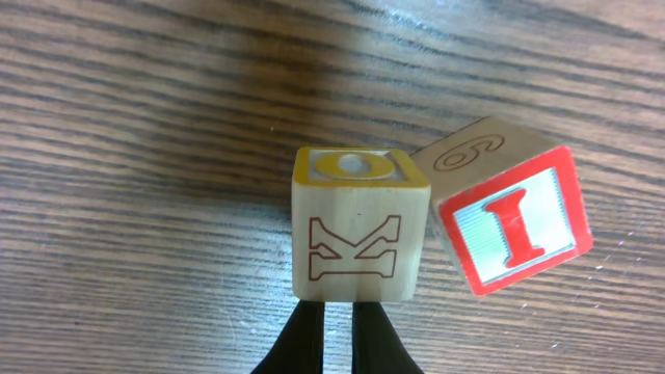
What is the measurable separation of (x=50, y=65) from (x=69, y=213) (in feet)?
0.140

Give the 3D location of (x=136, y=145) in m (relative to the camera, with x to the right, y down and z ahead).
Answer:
(-0.055, -0.012, 0.094)

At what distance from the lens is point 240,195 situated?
102mm

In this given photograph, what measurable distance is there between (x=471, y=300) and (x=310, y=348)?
80 millimetres

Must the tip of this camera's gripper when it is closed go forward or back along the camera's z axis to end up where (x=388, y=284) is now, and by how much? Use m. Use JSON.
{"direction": "back", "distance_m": 0.018}

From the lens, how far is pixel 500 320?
0.412 feet

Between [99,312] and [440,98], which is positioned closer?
[440,98]

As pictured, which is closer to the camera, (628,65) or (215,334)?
(628,65)

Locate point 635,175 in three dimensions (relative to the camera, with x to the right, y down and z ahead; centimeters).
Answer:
(9.5, -0.4, 10.5)

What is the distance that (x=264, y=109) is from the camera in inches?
3.64

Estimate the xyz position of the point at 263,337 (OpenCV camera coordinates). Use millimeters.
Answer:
(-26, 55, 123)

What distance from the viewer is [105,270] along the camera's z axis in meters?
0.109

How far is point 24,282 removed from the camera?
110 millimetres

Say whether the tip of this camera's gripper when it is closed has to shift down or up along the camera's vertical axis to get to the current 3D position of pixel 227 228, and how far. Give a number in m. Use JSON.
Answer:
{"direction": "up", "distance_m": 0.021}

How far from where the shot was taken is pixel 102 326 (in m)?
0.118

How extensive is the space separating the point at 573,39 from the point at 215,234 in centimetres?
11.6

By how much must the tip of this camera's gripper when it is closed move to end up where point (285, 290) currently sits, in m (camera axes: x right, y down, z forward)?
(-0.016, 0.001, 0.020)

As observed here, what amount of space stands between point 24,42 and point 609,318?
20.6 centimetres

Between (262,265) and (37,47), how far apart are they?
84mm

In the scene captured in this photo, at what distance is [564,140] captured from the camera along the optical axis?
0.100 metres

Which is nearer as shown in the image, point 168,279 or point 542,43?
point 542,43

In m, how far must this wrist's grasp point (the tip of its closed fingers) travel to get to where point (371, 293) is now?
0.021

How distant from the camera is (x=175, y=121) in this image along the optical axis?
0.303ft

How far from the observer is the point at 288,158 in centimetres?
9.8
